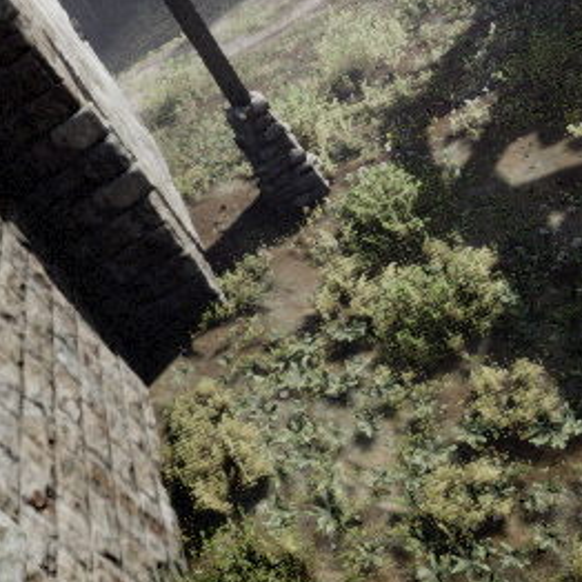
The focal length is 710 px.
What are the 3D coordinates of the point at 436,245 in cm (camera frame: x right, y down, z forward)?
(153, -55, 848)

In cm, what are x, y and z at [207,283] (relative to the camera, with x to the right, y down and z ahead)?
(-108, -11, 878)

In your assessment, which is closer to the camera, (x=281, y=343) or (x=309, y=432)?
(x=309, y=432)

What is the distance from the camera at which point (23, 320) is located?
5906 mm

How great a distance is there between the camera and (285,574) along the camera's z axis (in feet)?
19.5

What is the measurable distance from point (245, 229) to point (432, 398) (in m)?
4.02

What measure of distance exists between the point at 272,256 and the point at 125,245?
7.31 feet

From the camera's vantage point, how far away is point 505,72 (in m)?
10.8

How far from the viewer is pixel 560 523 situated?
19.8 feet

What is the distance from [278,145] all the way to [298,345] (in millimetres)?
3088

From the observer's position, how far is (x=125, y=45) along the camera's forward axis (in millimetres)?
20715

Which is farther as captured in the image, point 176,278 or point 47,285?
point 176,278

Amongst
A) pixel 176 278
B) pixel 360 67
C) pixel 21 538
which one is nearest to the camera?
pixel 21 538

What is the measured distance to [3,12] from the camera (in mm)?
6397

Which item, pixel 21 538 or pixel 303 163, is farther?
pixel 303 163

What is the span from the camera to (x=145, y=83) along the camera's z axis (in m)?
15.2

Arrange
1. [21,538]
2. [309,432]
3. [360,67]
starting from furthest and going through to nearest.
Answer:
[360,67] → [309,432] → [21,538]

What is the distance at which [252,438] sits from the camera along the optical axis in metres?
7.24

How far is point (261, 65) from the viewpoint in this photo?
567 inches

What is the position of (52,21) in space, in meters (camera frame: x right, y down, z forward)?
(-3.24, -3.68, 8.96)

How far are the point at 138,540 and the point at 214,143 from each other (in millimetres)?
7985

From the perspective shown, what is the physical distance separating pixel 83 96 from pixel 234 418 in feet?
12.8

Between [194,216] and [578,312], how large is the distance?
560 cm
